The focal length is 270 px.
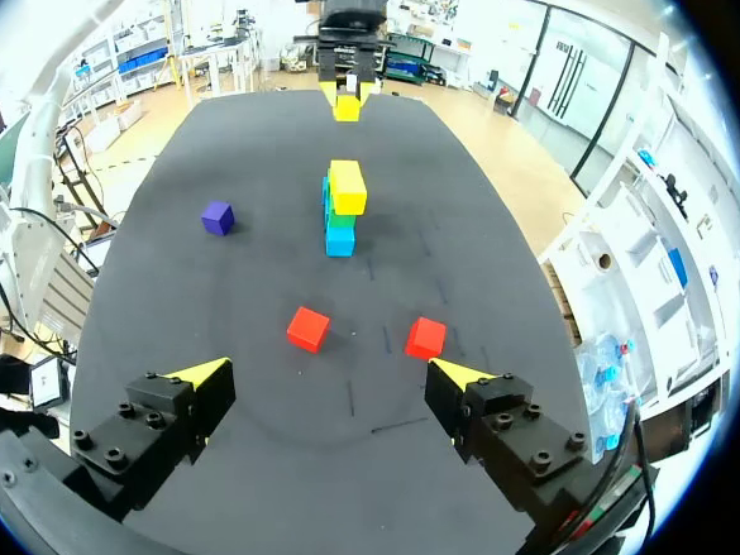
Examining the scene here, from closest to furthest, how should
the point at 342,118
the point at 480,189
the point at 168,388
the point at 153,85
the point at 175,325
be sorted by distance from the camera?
the point at 168,388 < the point at 175,325 < the point at 342,118 < the point at 480,189 < the point at 153,85

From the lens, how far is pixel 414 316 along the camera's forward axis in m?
0.296

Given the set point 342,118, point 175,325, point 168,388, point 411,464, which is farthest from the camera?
point 342,118

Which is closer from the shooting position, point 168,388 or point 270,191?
point 168,388

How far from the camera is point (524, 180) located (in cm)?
218.5

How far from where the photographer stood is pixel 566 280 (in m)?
1.294

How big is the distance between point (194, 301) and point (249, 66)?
3028 millimetres

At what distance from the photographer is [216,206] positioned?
0.947 feet

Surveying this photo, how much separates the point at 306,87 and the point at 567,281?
3190 mm

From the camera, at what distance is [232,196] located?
13.48 inches

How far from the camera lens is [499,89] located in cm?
364.6

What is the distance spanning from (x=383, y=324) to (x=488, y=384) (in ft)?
0.697

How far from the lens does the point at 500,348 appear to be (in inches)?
11.58

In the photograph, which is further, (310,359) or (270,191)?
(270,191)

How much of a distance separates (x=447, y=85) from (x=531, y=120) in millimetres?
1650

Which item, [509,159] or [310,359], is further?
[509,159]

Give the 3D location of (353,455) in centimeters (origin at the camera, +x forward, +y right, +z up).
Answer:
(20.6, -1.0, -16.4)

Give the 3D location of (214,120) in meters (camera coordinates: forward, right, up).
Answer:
(0.464, -0.352, 0.367)

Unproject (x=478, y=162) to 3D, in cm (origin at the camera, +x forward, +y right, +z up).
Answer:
(214.8, 102.2, 103.4)

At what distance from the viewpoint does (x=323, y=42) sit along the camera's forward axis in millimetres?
231

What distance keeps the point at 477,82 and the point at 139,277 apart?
5.729m

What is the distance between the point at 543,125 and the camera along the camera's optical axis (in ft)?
11.039

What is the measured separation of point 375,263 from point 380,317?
71mm
